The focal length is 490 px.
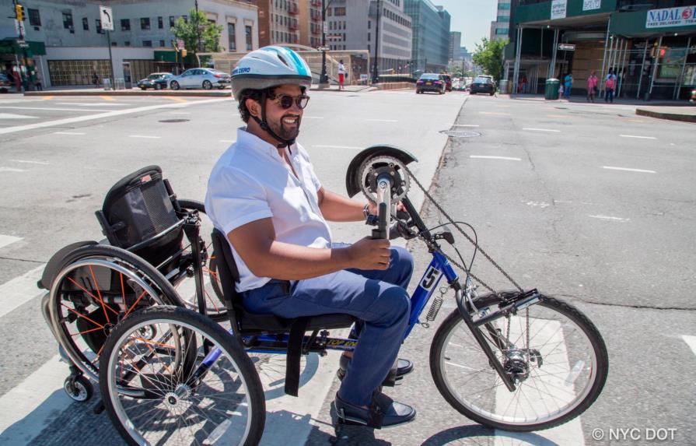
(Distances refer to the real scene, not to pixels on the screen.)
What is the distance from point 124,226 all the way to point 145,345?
646mm

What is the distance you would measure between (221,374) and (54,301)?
3.29 ft

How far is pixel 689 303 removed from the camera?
3.97m

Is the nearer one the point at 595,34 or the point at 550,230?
the point at 550,230

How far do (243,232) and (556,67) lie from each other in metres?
42.3

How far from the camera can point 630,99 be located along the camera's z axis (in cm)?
3014

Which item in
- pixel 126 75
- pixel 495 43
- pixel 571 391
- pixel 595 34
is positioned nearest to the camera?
pixel 571 391

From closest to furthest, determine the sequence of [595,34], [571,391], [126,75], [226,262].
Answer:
[226,262], [571,391], [595,34], [126,75]

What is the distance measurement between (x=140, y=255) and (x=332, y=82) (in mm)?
41607

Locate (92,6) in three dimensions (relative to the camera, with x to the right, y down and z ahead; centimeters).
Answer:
(-3320, -2814, 6344)

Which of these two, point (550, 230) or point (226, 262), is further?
point (550, 230)

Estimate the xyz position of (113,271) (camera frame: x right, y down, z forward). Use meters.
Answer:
(-1.20, 0.25, 2.49)

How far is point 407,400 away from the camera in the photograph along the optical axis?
2805 millimetres

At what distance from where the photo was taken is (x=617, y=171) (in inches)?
346

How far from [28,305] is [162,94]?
26.9 m

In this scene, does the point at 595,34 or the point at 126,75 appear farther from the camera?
the point at 126,75

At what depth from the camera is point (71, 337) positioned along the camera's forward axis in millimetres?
2762

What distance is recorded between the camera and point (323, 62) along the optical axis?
120 ft

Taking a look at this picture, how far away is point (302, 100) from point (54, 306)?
1.71 meters

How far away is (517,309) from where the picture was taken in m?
2.38

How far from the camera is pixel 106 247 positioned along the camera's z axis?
238cm

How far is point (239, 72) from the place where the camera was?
2.28 m

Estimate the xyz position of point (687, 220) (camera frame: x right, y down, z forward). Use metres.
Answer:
(4.27, -0.03, 6.14)
